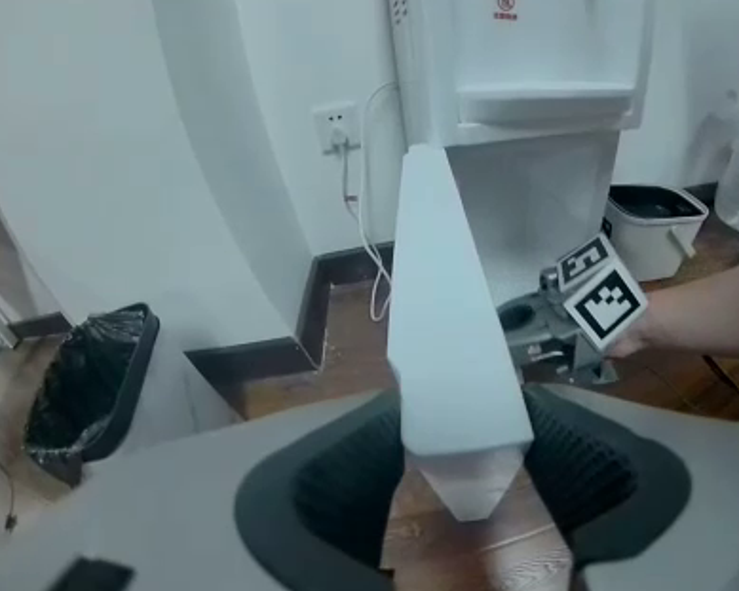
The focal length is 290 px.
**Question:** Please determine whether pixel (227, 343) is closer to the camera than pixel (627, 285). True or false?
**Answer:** false

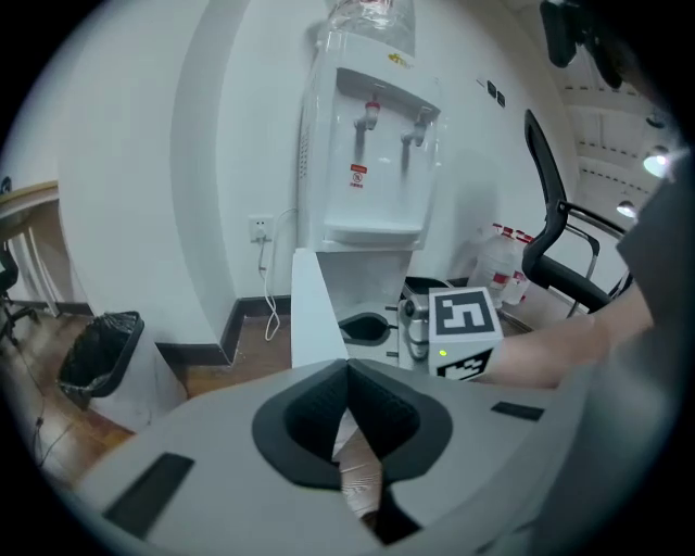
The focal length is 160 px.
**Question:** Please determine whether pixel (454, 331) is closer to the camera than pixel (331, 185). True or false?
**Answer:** true

